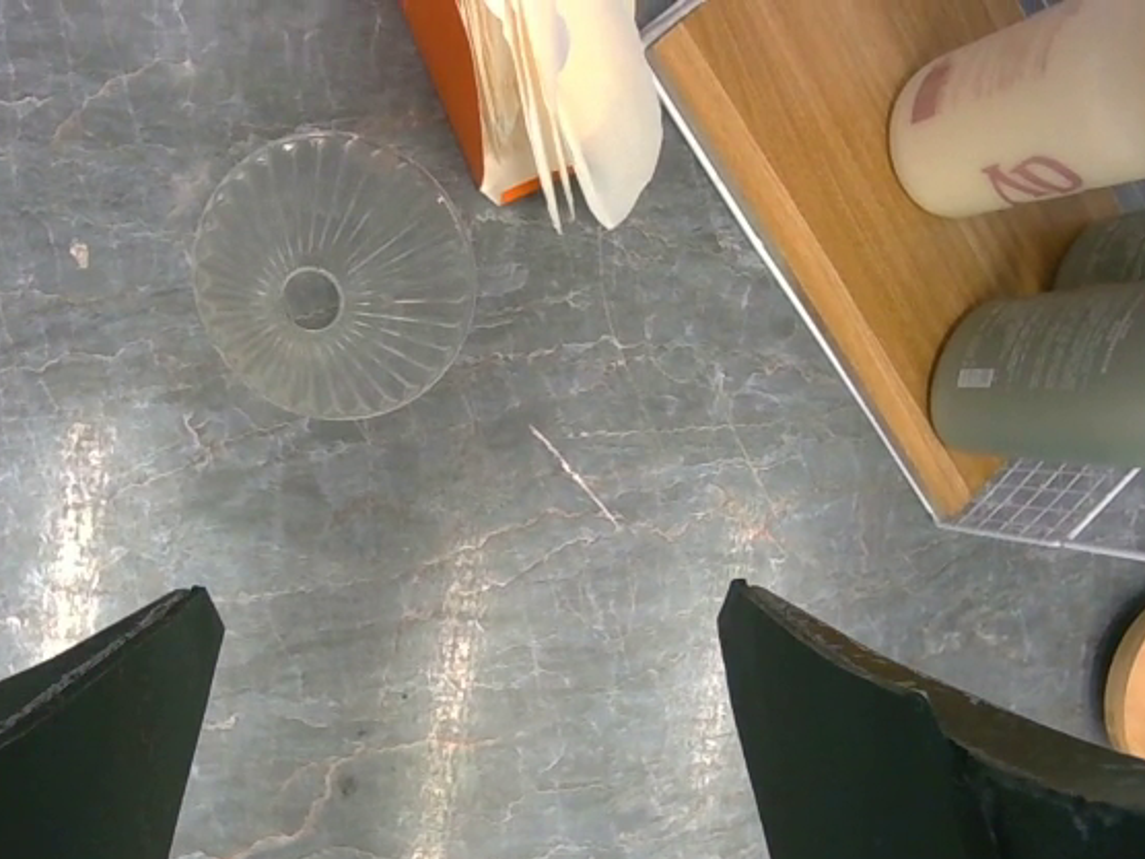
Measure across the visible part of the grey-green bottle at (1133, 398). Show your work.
Actual span ≈ 7.7 cm
Edge pixels: (1133, 285), (1133, 464)
Span in the image = 464 − 285 = 179 px
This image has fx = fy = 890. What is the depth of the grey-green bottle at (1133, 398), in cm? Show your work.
Distance = focal length × actual span ÷ span in the image = 890 × 7.7 ÷ 179 = 38.3 cm
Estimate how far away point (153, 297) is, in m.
0.357
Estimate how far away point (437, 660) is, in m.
0.411
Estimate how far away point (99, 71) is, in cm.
34.1
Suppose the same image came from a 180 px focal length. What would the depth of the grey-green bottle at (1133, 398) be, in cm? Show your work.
Distance = focal length × actual span ÷ span in the image = 180 × 7.7 ÷ 179 = 7.7 cm
